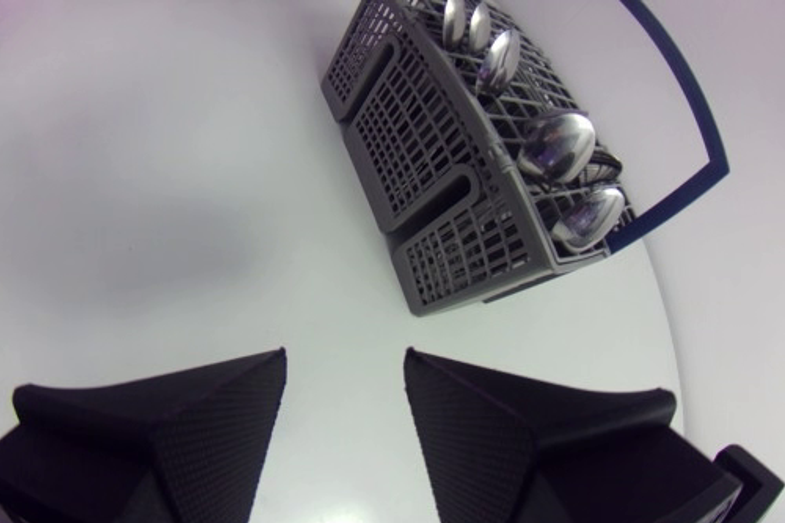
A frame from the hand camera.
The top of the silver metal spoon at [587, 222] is 6.0 in above the work surface.
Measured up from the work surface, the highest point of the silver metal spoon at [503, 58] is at 6.1 in.
